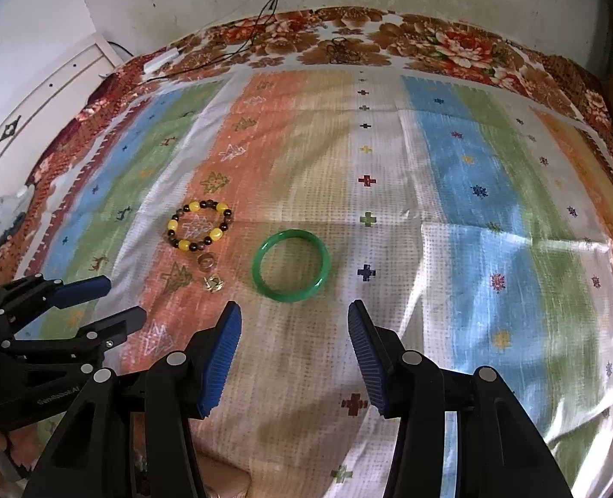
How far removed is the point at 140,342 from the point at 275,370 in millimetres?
142

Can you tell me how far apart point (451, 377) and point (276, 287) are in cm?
18.3

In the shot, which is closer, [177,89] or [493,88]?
[493,88]

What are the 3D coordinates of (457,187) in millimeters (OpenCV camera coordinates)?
(178, -71, 269)

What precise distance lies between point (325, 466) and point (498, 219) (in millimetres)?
294

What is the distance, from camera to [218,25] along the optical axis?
25.84 inches

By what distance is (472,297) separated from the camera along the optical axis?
8.14 inches

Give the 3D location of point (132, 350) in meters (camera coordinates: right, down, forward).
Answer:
(-0.175, 0.104, 0.211)

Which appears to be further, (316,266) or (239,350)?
(316,266)

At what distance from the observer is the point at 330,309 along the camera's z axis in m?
0.22

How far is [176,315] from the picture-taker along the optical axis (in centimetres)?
23.2

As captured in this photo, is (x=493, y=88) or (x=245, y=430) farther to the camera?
(x=493, y=88)

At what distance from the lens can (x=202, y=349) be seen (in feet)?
0.27

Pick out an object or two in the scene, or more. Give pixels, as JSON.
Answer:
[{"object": "pinkish box", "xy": [225, 495]}]

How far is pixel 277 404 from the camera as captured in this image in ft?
0.60

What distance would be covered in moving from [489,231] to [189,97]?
612 millimetres

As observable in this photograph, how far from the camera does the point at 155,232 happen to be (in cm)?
28.9

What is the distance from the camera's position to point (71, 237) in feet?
1.01
